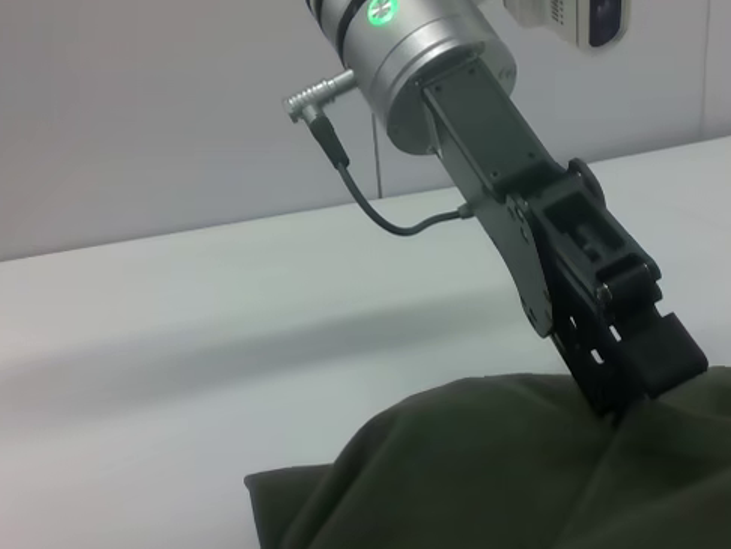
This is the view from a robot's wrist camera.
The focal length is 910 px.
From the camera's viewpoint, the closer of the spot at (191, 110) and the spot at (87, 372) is the spot at (87, 372).
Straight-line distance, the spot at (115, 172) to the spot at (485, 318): 41 centimeters.
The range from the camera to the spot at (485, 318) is 62 centimeters.
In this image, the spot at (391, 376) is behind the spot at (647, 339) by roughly 18 centimeters.
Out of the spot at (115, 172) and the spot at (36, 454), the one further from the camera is the spot at (115, 172).
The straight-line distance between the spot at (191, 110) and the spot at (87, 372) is 34 centimeters.
